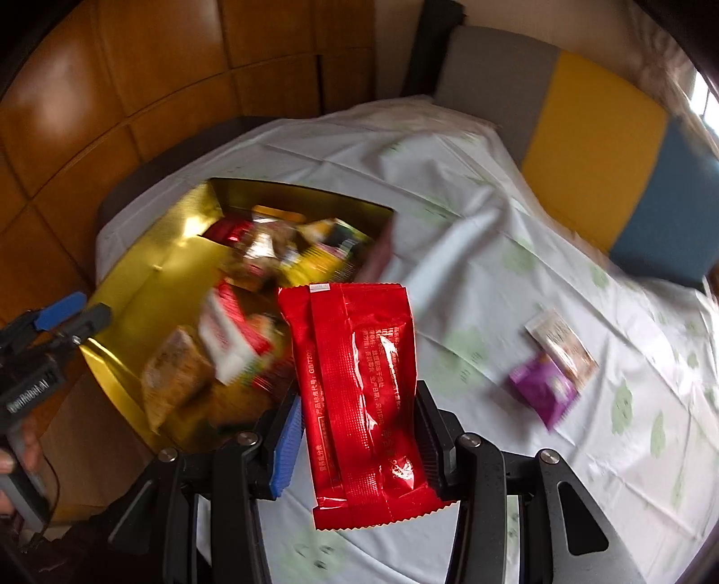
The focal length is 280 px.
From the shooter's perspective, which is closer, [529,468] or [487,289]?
[529,468]

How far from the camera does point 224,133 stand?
22.41 inches

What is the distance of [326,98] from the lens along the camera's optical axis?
937 millimetres

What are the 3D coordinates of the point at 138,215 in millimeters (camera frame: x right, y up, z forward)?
(-410, 183, 373)

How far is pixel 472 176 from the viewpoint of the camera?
38.6 cm

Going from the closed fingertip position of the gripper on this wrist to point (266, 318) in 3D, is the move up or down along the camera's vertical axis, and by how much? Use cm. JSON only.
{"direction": "up", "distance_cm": 3.3}

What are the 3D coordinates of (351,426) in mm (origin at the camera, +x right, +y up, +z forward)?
(-2, -43, 100)

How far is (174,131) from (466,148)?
0.850 metres

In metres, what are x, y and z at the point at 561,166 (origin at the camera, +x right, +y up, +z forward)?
(0.601, 0.435, 0.563)

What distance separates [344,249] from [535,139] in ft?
2.584

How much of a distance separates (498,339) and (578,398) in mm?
108

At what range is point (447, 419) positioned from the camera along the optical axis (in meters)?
0.090

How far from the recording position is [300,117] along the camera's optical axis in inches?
36.70

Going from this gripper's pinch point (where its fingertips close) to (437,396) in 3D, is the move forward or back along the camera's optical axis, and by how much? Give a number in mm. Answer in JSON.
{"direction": "forward", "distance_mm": 72}

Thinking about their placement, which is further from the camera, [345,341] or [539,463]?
[345,341]

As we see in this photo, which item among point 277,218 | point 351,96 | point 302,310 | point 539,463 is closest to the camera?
point 539,463

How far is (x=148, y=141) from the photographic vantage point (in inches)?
21.28

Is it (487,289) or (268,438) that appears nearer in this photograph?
(268,438)

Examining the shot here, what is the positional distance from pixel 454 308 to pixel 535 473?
0.193 m

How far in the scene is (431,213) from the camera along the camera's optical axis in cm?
31.6

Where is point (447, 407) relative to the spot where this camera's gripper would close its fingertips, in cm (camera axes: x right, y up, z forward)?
(6.8, -3.6, 6.8)

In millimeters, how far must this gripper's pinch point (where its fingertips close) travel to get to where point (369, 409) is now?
26

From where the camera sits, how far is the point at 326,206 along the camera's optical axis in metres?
0.277

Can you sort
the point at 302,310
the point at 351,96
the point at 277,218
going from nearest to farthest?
1. the point at 302,310
2. the point at 277,218
3. the point at 351,96

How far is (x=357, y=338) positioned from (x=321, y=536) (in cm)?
15.1

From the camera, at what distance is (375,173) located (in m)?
0.369

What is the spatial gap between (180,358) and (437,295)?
0.230 m
